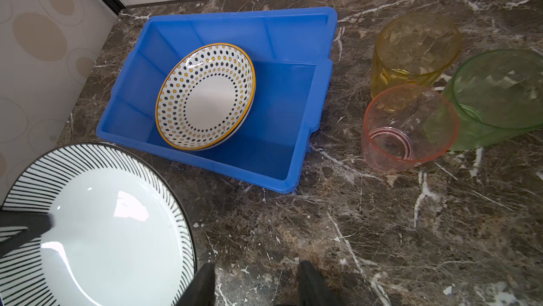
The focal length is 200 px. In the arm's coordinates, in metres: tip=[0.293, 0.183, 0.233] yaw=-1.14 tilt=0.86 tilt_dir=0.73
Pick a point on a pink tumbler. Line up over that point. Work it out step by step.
Pink tumbler: at (406, 128)
Going straight down, the gripper lands at: (304, 246)
Error right in the picture: about 0.155 m
Error up in the picture: about 0.148 m
Picture right, in the arm's axes = (cos(yaw), sin(yaw)) = (cos(-1.14), sin(-1.14)) = (0.418, -0.909)
Picture up, in the arm's axes = (-sin(yaw), cos(yaw)) = (0.909, 0.418)
Move = error right * picture right + error up * picture up = 0.155 * (0.418, -0.909) + 0.148 * (0.909, 0.418) = (0.199, -0.079) m
New position = tip + move = (0.293, 0.183) + (0.199, -0.079) = (0.492, 0.104) m
Length of the move = sqrt(0.199^2 + (-0.079)^2) = 0.214 m
Lined up before the move (within 0.02 m)? 0.214 >= 0.02, so no
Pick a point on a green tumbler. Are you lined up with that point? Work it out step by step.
Green tumbler: at (497, 96)
Going straight down, the gripper lands at: (304, 246)
Error right in the picture: about 0.205 m
Error up in the picture: about 0.134 m
Picture right, in the arm's axes = (cos(yaw), sin(yaw)) = (cos(-1.14), sin(-1.14)) = (0.418, -0.909)
Picture up, in the arm's axes = (-sin(yaw), cos(yaw)) = (0.909, 0.418)
Move = error right * picture right + error up * picture up = 0.205 * (0.418, -0.909) + 0.134 * (0.909, 0.418) = (0.207, -0.130) m
New position = tip + move = (0.293, 0.183) + (0.207, -0.130) = (0.500, 0.053) m
Length of the move = sqrt(0.207^2 + (-0.130)^2) = 0.244 m
Lined up (within 0.02 m)? 0.244 >= 0.02, so no
